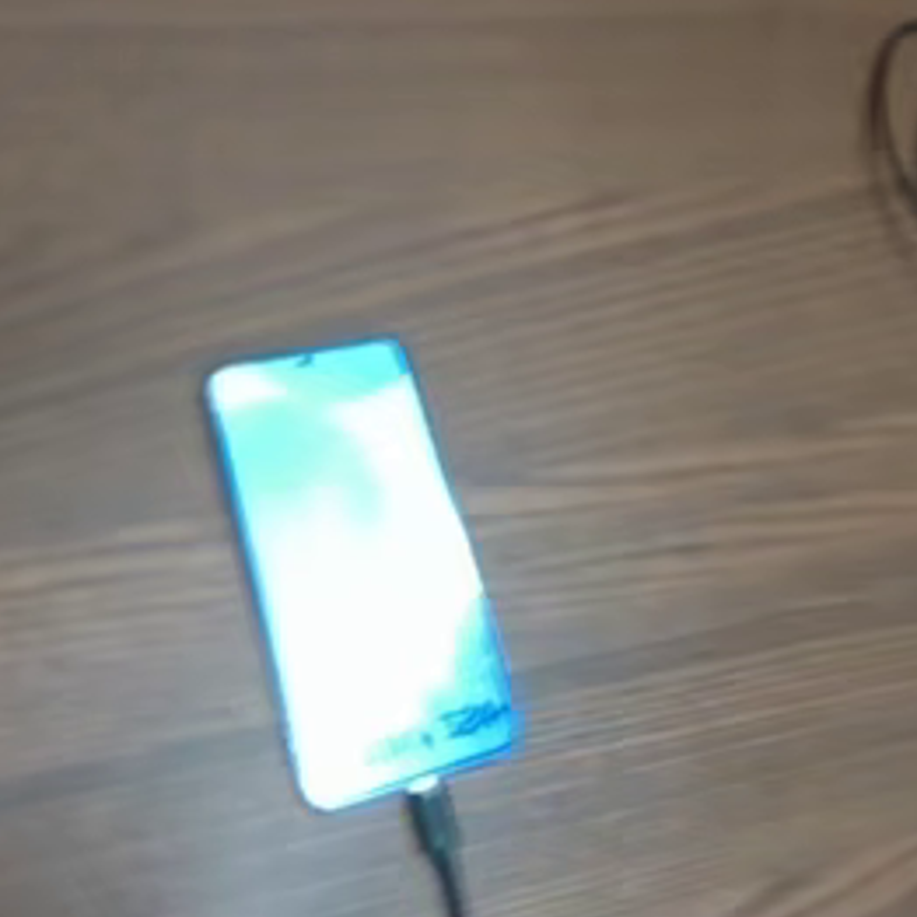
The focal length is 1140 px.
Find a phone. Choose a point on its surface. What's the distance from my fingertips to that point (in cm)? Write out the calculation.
Where the fingertips would meet: pixel (502, 849), depth ≈ 9.5 cm
Phone: pixel (383, 642), depth ≈ 39.2 cm
Forward = object depth − fingertip depth = 39.2 − 9.5 = 29.7 cm
Right of the fingertips ≈ -4.4 cm
Down from the fingertips ≈ 3.3 cm
Straight-line distance = √(forward² + right² + down²) = √(29.7² + (-4.4)² + 3.3²) = 30.2 cm
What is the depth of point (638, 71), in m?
0.53
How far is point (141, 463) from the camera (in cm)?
39.5
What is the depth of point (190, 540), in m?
0.39
